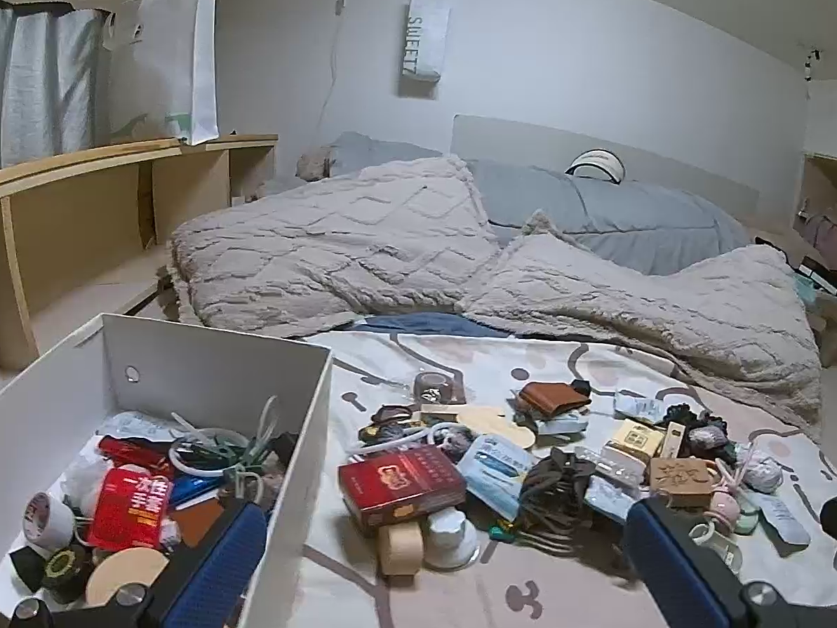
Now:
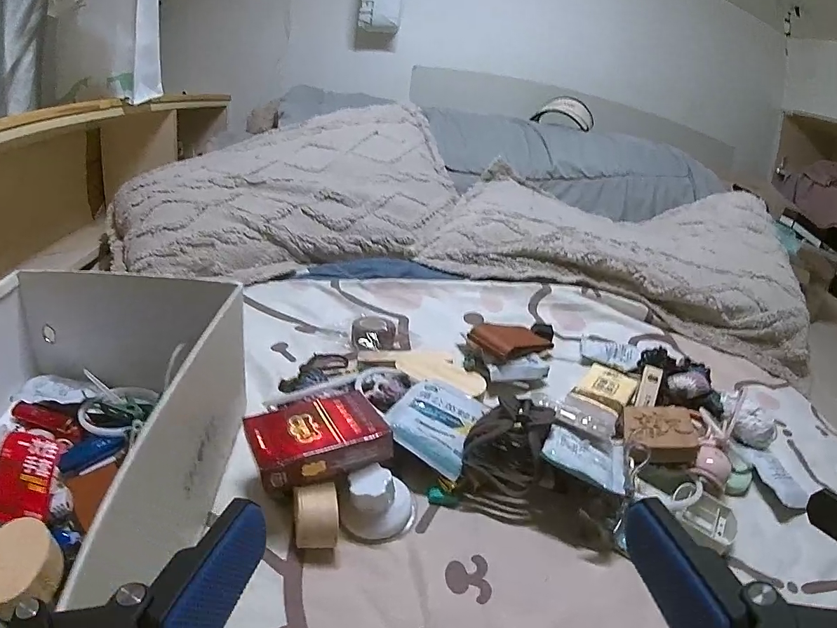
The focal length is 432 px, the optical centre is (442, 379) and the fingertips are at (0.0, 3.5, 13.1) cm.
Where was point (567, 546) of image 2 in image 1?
[603, 574]
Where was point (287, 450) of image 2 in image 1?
[382, 496]
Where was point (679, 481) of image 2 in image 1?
[695, 522]
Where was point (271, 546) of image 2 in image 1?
[361, 572]
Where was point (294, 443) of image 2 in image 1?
[387, 490]
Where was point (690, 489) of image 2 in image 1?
[704, 528]
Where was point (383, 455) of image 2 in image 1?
[457, 499]
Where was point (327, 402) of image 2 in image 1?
[410, 455]
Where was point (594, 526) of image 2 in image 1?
[625, 559]
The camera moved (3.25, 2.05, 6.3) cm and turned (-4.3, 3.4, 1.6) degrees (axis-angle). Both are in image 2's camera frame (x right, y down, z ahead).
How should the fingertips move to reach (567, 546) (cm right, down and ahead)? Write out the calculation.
In image 1: (603, 574)
Lens distortion: too large to triangulate
Estimated depth: about 26.9 cm
Right of the camera: about 8.5 cm
Down from the camera: about 11.3 cm
Offset = (right, down, depth) - fingertips = (8.5, 11.3, 26.9) - (0.0, 3.5, 13.1) = (8.5, 7.8, 13.8) cm
Between the fingers? no
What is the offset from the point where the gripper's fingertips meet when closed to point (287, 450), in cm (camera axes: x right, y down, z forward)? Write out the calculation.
In image 1: (382, 496)
Lens distortion: too large to triangulate
Estimated depth: about 24.1 cm
Right of the camera: about -9.1 cm
Down from the camera: about 4.2 cm
Offset = (right, down, depth) - fingertips = (-9.1, 4.2, 24.1) - (0.0, 3.5, 13.1) = (-9.1, 0.7, 11.0) cm
Between the fingers? no
